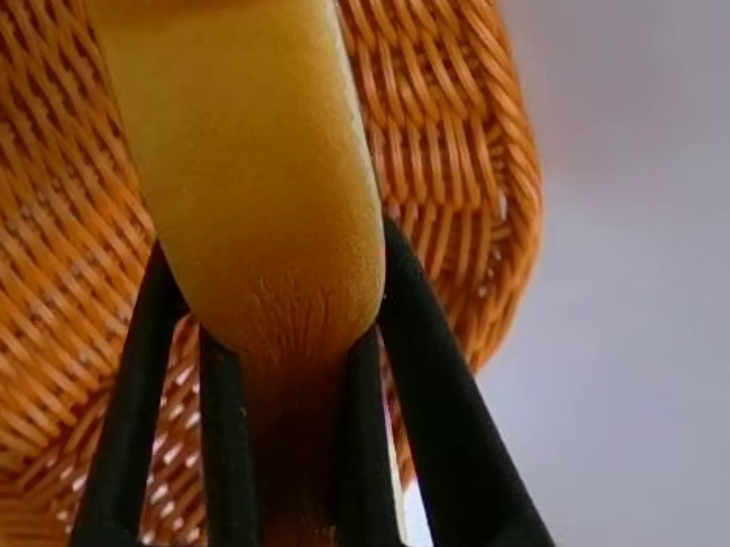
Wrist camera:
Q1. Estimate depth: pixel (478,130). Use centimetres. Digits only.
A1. 28.6

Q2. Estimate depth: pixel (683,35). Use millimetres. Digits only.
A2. 269

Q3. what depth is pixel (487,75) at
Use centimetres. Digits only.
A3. 27.4

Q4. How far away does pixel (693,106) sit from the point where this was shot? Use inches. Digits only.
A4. 11.1

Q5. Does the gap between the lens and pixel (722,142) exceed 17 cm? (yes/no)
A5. yes

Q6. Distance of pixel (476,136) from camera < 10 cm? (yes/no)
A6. no

